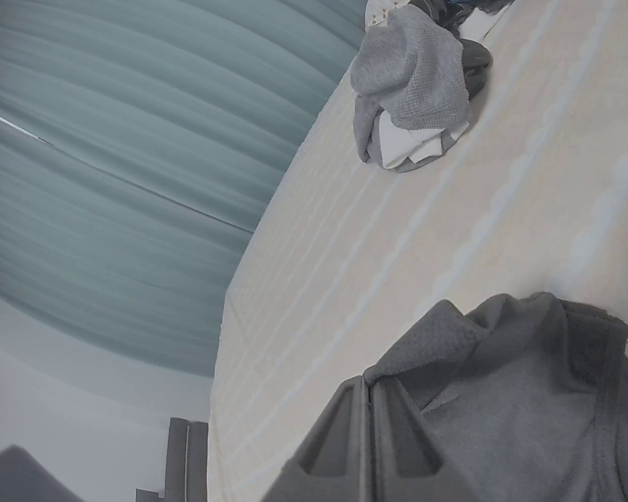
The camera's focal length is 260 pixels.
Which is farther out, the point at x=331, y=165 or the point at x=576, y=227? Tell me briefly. the point at x=331, y=165
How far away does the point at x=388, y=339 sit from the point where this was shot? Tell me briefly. Maybe 23.0 centimetres.
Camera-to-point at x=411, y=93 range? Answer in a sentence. I'd estimate 21.1 centimetres.
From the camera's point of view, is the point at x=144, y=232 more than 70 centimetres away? yes
